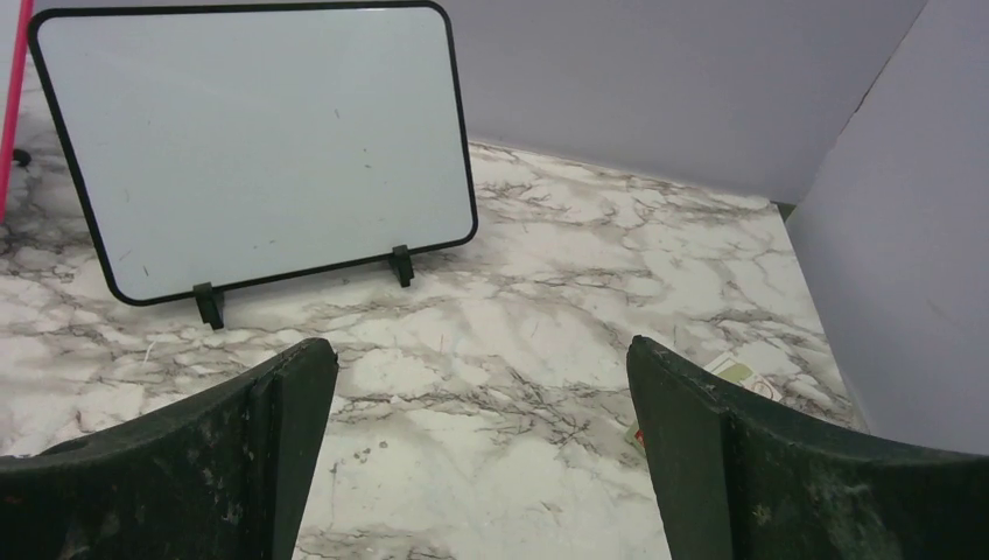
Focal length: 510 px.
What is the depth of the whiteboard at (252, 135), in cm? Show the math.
True size ≈ 29.6 cm
Edge pixels: (69, 161), (460, 106)
Size in the image = sqrt((460 - 69)^2 + (161 - 106)^2) = 395 px
Distance from the camera = focal length * true size / size in the image = 510 * 29.6 / 395 = 38.2 cm
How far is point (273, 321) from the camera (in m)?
0.418
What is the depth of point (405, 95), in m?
0.430
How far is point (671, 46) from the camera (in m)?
0.562
